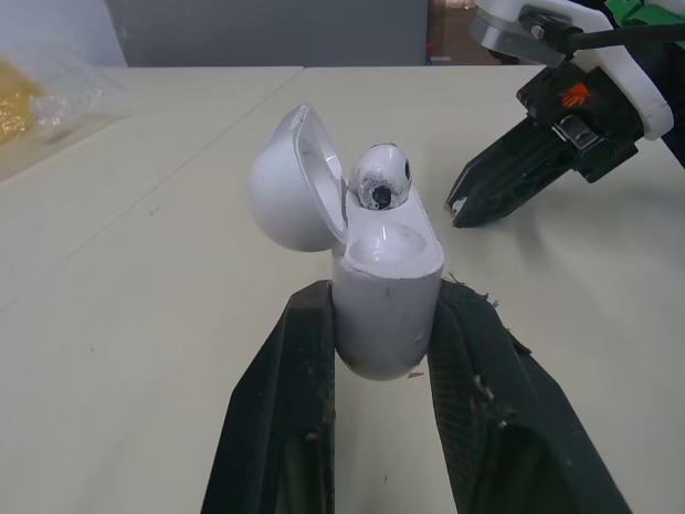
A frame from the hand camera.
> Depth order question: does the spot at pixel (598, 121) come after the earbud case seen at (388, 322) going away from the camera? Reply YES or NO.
YES
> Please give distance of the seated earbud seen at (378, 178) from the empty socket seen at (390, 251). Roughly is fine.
16 mm
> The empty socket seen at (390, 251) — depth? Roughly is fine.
76 mm
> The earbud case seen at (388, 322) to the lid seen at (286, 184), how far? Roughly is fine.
30 mm
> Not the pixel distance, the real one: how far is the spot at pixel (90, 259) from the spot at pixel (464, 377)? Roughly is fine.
289 mm
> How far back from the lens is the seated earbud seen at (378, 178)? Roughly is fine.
84 mm
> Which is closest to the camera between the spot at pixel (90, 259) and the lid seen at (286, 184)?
the lid seen at (286, 184)
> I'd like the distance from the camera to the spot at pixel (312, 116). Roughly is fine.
88 mm
